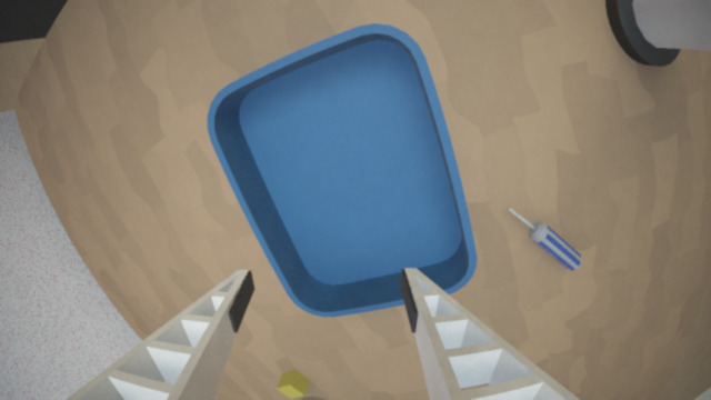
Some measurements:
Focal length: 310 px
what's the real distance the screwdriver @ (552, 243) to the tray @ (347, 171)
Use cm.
It comes to 18.8 centimeters.
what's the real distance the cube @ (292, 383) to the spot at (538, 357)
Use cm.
It comes to 31.6 centimeters.
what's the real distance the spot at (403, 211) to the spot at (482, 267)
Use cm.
It comes to 9.6 centimeters.
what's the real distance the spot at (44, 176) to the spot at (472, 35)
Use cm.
It comes to 59.7 centimeters.
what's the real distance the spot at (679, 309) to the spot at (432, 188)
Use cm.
It comes to 45.1 centimeters.
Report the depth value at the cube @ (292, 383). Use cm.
Roughly 34.7 centimeters.
